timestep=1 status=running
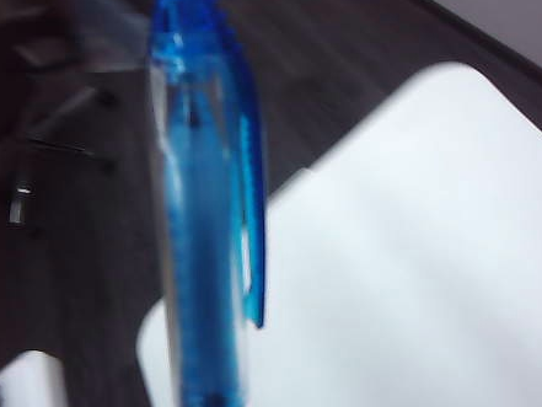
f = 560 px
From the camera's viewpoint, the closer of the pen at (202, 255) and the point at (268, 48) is the pen at (202, 255).
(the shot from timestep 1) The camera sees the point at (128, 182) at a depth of 2.01 metres.
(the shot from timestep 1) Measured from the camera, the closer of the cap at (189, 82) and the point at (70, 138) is the cap at (189, 82).
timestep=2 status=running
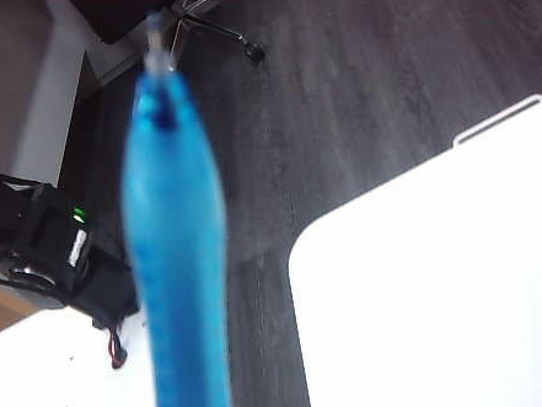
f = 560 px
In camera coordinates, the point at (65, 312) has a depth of 0.63 metres.
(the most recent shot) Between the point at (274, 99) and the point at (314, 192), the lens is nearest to the point at (314, 192).
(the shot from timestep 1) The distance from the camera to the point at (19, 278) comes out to 2.05 metres.
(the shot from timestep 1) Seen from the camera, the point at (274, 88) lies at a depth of 1.85 metres.
